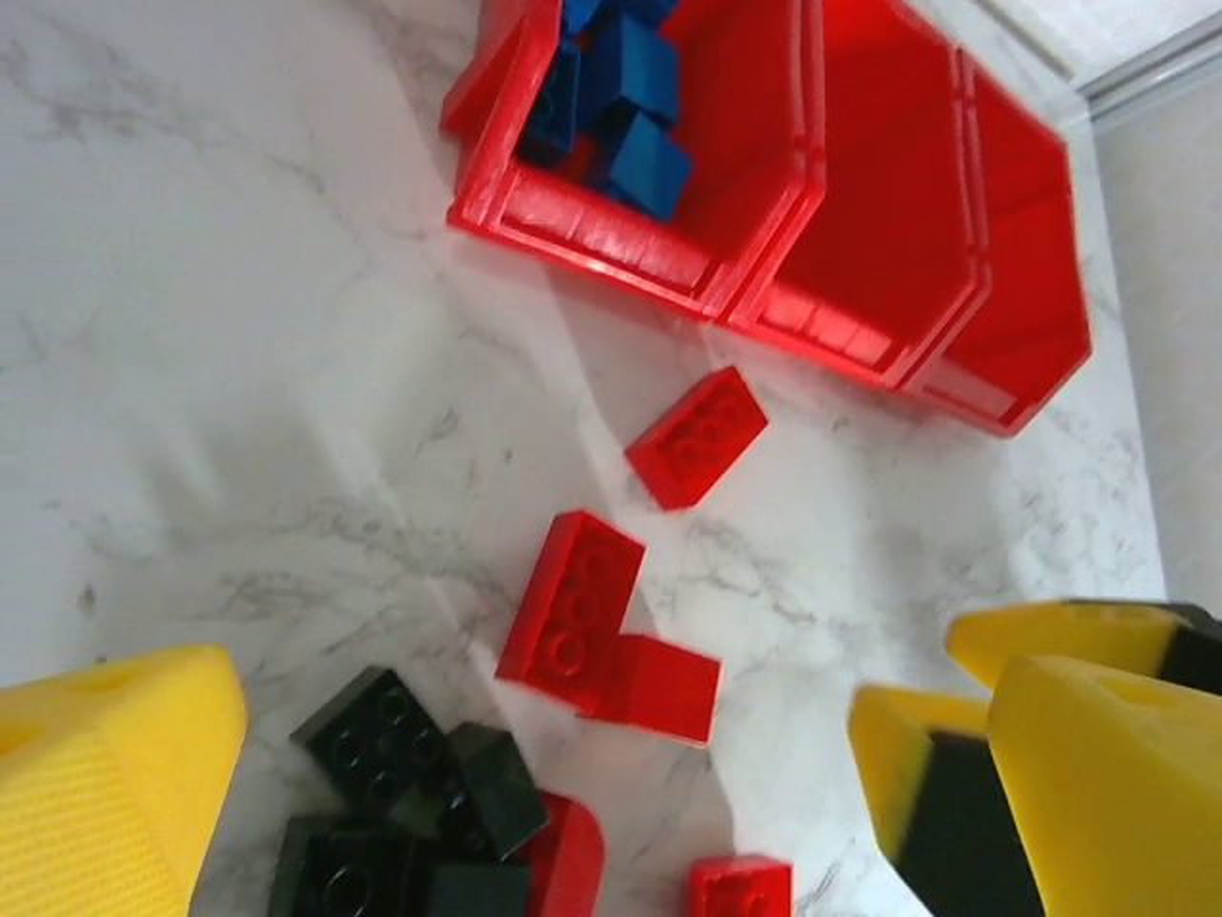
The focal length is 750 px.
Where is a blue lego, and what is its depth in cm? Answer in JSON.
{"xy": [642, 170], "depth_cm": 29.8}
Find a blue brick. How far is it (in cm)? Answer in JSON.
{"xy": [548, 134], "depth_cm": 28.6}
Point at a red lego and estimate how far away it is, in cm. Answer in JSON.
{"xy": [680, 457], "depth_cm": 30.1}
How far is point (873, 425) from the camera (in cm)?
41.5
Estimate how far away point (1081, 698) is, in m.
0.080
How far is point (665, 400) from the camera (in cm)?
32.9
